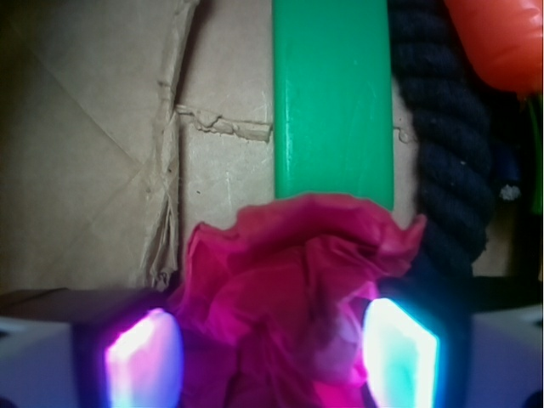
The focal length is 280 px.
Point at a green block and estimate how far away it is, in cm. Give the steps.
Position in the image: (333, 118)
Edge pixels: (275, 105), (391, 103)
Size in the image = sqrt((391 - 275)^2 + (105 - 103)^2) = 116 px
True size ≈ 2.9 cm
Distance = focal length * true size / size in the image = 280 * 2.9 / 116 = 7.0 cm
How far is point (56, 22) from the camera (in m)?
0.081
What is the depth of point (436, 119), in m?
0.069
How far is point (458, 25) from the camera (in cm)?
6.0
